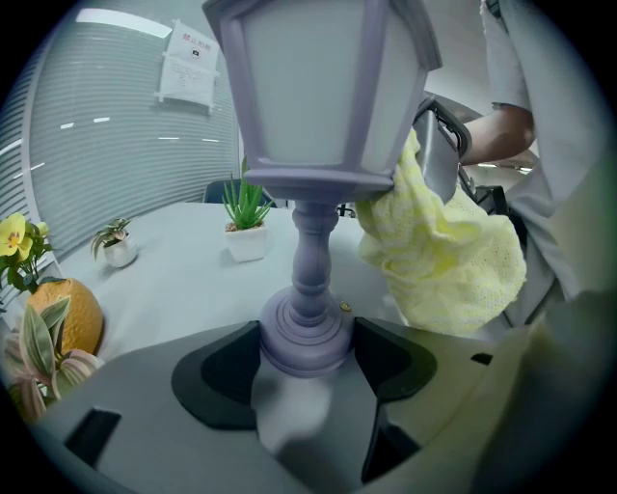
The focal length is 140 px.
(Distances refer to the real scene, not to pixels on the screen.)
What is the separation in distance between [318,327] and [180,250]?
25.2 cm

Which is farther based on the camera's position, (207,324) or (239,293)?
(239,293)

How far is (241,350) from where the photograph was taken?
6.1 cm

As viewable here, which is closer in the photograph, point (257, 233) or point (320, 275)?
point (320, 275)

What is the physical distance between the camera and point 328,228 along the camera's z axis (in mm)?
57

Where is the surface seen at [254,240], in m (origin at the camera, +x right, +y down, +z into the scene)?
(-0.069, -0.009, 0.175)

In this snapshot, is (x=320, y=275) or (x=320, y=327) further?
(x=320, y=327)

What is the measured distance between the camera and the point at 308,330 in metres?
0.096

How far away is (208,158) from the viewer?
2.135ft

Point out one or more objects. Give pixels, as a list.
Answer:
- purple lamp (318, 87)

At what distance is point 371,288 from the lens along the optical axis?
15.7 cm

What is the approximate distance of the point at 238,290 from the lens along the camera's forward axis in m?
0.142

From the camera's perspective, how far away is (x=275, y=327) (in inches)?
3.43

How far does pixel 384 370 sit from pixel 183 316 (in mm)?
162

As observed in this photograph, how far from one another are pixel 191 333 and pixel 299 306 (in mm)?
98

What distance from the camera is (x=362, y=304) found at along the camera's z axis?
13.6 centimetres

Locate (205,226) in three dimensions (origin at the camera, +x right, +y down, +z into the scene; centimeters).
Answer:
(-23.6, -5.0, 29.0)
